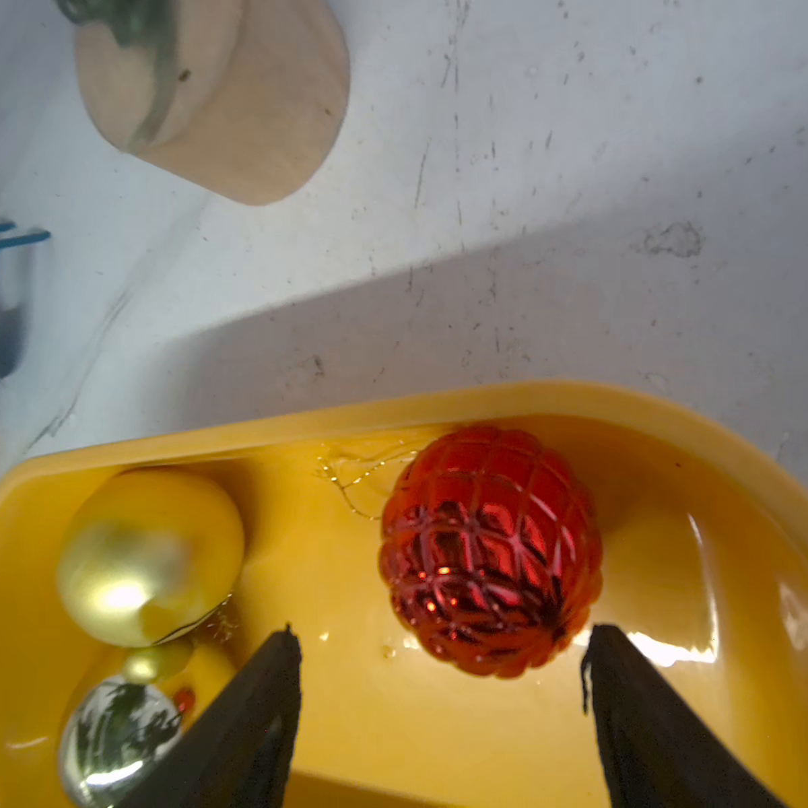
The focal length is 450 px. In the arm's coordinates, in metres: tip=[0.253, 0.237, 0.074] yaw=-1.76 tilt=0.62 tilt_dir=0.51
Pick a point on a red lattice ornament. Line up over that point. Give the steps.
Red lattice ornament: at (490, 548)
Spot straight below the gripper: (450, 644)
Gap right in the picture ≈ 0.009 m
Gap up in the picture ≈ 0.021 m
Picture right, in the arm's axes = (cos(yaw), sin(yaw)) = (cos(-1.76), sin(-1.76)) = (-0.188, -0.982)
Picture up, in the arm's axes = (-sin(yaw), cos(yaw)) = (0.982, -0.188)
Move = gap right * picture right + gap up * picture up = 0.009 * (-0.188, -0.982) + 0.021 * (0.982, -0.188) = (0.019, -0.013) m
Goal = tip + move = (0.253, 0.237) + (0.019, -0.013) = (0.272, 0.224) m
Distance to move = sqrt(0.019^2 + (-0.013)^2) = 0.023 m
Lined up before moving (within 0.02 m)? 0.023 >= 0.02, so no
